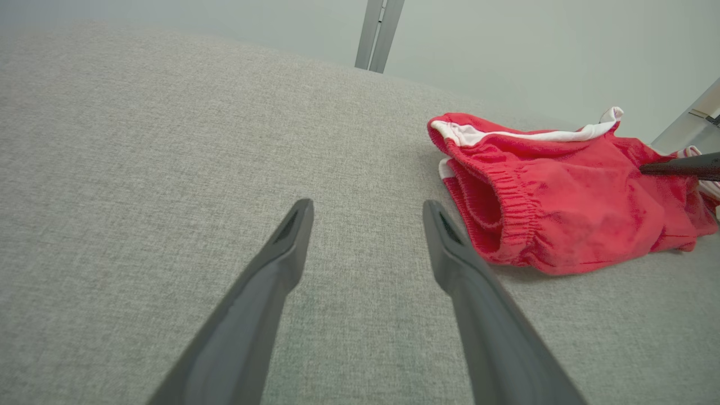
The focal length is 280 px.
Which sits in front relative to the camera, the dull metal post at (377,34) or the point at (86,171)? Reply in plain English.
In the comparison between the dull metal post at (377,34) and the point at (86,171), the closer to the camera is the point at (86,171).
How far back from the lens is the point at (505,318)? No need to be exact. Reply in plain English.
The point at (505,318) sits 6cm from the camera.
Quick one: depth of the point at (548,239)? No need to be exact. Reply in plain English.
The point at (548,239) appears at a camera distance of 16cm.
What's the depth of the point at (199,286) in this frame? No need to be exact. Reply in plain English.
The range from the camera to the point at (199,286) is 13cm.
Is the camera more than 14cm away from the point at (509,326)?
No.
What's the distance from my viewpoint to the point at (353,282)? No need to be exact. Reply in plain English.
The distance from the camera to the point at (353,282) is 15cm.
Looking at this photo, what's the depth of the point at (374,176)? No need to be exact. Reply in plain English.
The camera sees the point at (374,176) at a depth of 20cm.
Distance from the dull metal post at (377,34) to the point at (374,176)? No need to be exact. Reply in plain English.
From the point at (374,176) to the dull metal post at (377,34) it is 55cm.
